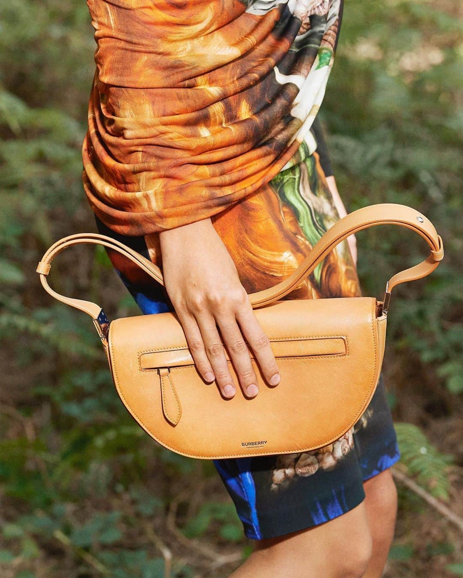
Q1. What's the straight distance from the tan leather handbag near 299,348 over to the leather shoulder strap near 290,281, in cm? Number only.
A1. 7

